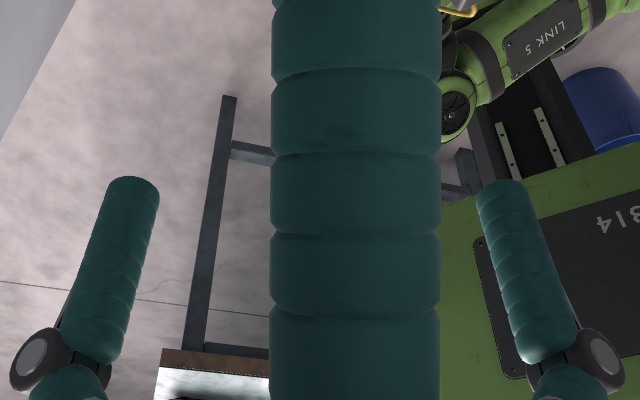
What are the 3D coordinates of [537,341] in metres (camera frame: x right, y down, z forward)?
(0.047, 0.031, 0.118)

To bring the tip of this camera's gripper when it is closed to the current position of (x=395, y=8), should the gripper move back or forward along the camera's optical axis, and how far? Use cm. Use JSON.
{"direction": "back", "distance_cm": 9.0}

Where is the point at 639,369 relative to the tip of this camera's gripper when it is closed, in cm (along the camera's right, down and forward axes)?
(21.9, 13.8, 24.7)

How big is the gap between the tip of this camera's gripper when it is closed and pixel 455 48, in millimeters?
320

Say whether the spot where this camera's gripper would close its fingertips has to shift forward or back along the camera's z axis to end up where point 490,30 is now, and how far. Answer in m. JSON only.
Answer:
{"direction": "forward", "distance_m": 0.309}

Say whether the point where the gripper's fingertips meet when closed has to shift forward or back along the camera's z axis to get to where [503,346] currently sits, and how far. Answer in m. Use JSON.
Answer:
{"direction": "forward", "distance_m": 0.300}

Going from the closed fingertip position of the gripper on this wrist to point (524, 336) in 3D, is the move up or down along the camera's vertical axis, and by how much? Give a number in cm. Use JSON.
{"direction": "down", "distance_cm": 5.2}

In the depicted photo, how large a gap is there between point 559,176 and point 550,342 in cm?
41.7

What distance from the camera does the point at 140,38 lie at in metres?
1.289

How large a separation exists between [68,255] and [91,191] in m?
0.387

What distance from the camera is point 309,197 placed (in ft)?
0.129

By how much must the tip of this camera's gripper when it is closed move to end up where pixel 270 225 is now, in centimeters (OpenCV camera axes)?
(-16.6, 10.7, 170.3)

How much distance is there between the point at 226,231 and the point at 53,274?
2.363 feet

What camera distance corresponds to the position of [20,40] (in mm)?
384

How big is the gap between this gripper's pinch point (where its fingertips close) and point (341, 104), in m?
0.092

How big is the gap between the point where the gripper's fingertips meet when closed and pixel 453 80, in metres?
0.323

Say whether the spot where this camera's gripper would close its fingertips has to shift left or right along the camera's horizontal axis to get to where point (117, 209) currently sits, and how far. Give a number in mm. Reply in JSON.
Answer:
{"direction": "left", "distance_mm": 51}

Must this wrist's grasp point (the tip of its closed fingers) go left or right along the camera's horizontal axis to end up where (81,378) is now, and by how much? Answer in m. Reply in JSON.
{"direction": "left", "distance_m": 0.049}

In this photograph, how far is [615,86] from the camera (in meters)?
1.305

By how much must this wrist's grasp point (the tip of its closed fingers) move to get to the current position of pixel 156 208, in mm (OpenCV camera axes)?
(-44, 24, 17)
